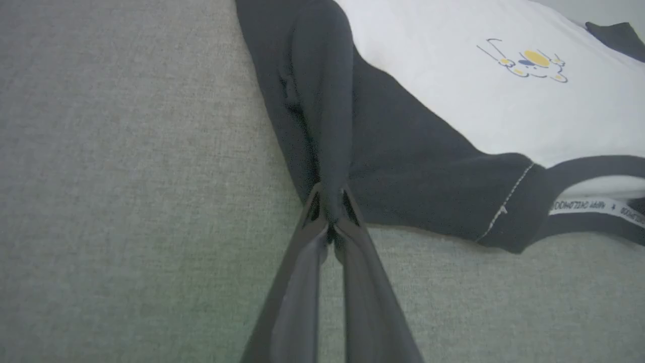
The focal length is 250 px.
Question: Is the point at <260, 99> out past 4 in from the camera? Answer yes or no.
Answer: Yes.

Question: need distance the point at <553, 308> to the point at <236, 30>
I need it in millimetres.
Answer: 297

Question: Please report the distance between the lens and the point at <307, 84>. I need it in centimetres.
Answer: 15.6

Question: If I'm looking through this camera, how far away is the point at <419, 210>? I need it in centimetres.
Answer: 14.5

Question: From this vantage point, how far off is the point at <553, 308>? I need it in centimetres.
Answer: 14.7

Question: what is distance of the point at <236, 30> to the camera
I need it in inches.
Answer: 7.7

